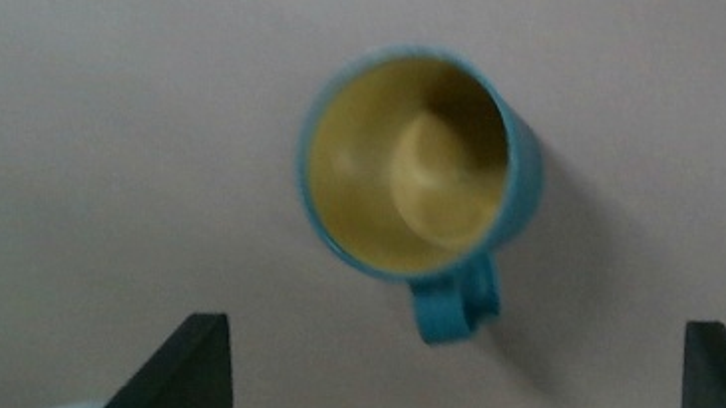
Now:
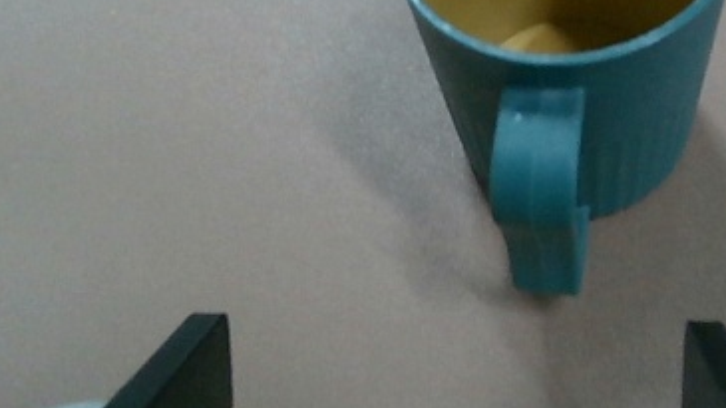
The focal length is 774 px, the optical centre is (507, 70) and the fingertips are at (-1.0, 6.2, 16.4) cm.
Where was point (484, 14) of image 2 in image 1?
[379, 138]
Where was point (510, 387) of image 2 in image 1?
[475, 365]
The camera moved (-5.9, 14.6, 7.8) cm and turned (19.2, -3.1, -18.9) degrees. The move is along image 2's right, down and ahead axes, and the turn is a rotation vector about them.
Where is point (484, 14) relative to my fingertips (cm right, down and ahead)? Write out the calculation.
In image 1: (379, 138)
Lens distortion: small
Corrected for the turn = (379, 138) rotated by (-19.2, 3.1, 18.9) degrees = (352, 367)
Parallax in y = 367 - 14 = 353 px
Pixels from centre = 367 - 70 = 297 px
Depth = (focal length * move down - pixels from centre * move ahead) / parallax = (774 * 14.6 - 297 * 7.8) / 353 = (11300.4 - 2316.6) / 353 = 8983.8 / 353 = 25.4 cm
Right of the camera = (x - centre x) * depth / focal length = (484 - 507) * 25.4 / 774 = -0.8 cm
Down from the camera = (y - centre y) * depth / focal length = (14 - 70) * 25.4 / 774 = -1.8 cm
From the fingertips = (right, down, depth) - fingertips = (-0.8, -1.8, 25.4) - (-1.0, 6.2, 16.4) = (0.2, -8.0, 9.0) cm
Between the fingers? no
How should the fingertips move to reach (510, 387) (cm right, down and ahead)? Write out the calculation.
In image 1: (475, 365)
Lens distortion: small
Corrected for the turn = (475, 365) rotated by (-19.2, 3.1, 18.9) degrees = (352, 685)
Parallax in y = 685 - 387 = 298 px
Pixels from centre = 685 - 70 = 615 px
Depth = (focal length * move down - pixels from centre * move ahead) / parallax = (774 * 14.6 - 615 * 7.8) / 298 = (11300.4 - 4797) / 298 = 6503.4 / 298 = 21.8 cm
Right of the camera = (x - centre x) * depth / focal length = (510 - 507) * 21.8 / 774 = 0.1 cm
Down from the camera = (y - centre y) * depth / focal length = (387 - 70) * 21.8 / 774 = 8.9 cm
From the fingertips = (right, down, depth) - fingertips = (0.1, 8.9, 21.8) - (-1.0, 6.2, 16.4) = (1.1, 2.7, 5.4) cm
Between the fingers? no
